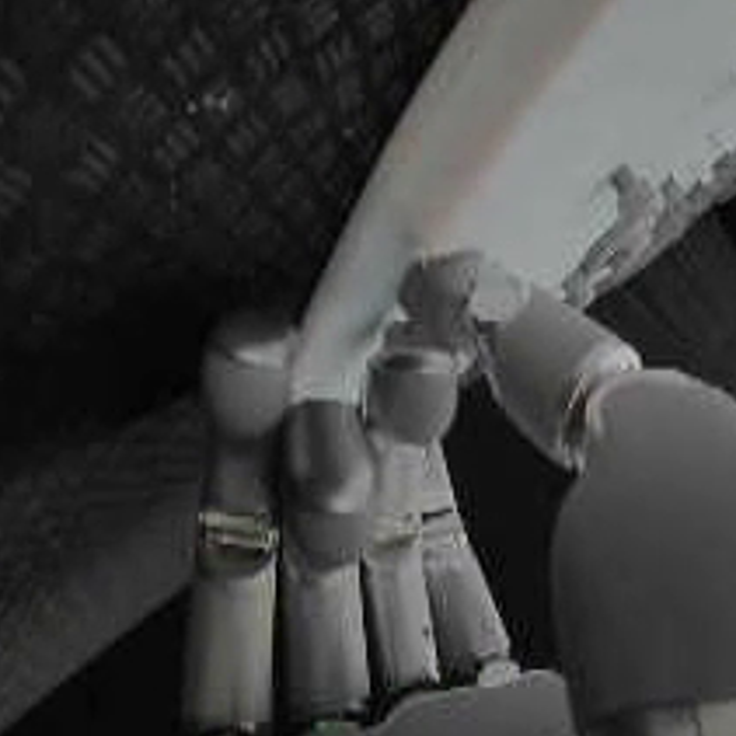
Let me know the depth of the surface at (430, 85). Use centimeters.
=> 8.0 centimeters
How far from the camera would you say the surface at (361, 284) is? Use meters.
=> 0.118 meters
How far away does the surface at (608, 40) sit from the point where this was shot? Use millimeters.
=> 64 millimeters
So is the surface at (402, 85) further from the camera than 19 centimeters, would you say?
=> nope
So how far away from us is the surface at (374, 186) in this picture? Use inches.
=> 3.8 inches
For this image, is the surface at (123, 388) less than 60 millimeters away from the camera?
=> nope
